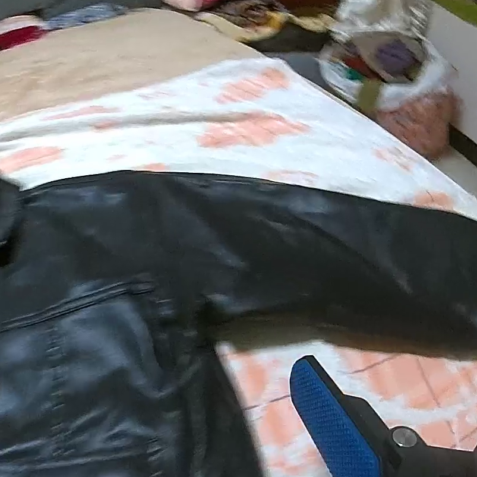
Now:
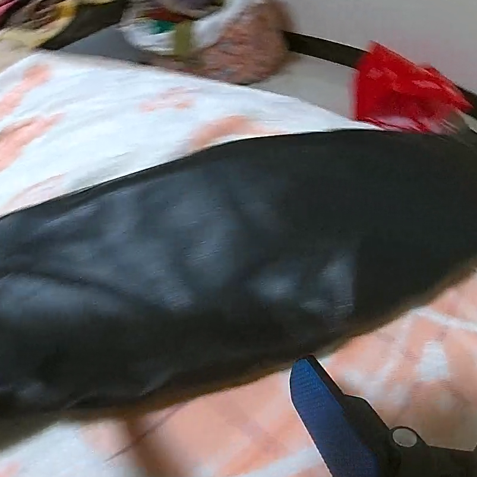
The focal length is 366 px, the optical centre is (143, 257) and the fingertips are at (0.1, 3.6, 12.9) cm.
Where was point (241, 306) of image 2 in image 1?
[441, 311]
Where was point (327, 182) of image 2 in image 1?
out of view
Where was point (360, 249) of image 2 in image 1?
out of view
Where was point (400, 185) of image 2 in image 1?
out of view
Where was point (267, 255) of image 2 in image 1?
[458, 289]
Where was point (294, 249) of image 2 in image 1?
[471, 293]
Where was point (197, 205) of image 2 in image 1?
[433, 242]
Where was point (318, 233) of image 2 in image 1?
out of view
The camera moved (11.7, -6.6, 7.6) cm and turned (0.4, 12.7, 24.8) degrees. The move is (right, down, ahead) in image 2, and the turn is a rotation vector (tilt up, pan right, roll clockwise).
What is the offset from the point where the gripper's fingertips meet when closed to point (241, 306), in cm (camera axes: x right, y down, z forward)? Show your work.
Same point in image 1: (441, 311)
Lens distortion: too large to triangulate
Depth by eye ≈ 15.5 cm
Right of the camera ≈ 4.3 cm
Down from the camera ≈ 2.1 cm
Offset = (right, down, depth) − fingertips = (4.3, 2.1, 15.5) − (0.1, 3.6, 12.9) = (4.2, -1.5, 2.6) cm
Is that point where the fingertips would close? no
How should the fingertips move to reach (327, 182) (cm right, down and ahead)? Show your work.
Same point in image 1: out of view, so can't triangulate
Depth by eye ≈ 16.2 cm
Right of the camera ≈ 9.1 cm
Down from the camera ≈ -3.7 cm
Offset = (right, down, depth) − fingertips = (9.1, -3.7, 16.2) − (0.1, 3.6, 12.9) = (9.0, -7.3, 3.3) cm
Is that point where the fingertips would close? no
